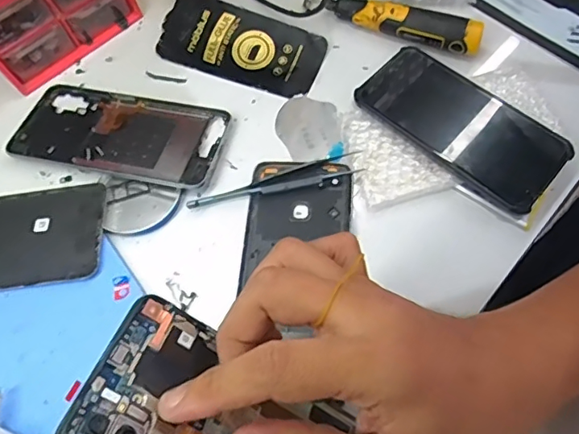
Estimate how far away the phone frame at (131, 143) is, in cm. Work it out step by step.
Endpoints: (21, 122), (220, 155)
True size ≈ 16.1 cm
Apparent size = √((220 - 21)² + (155 - 122)²) = 202 px
Focal length ≈ 510 px
Distance = focal length × true size / apparent size = 510 × 16.1 / 202 = 40.6 cm
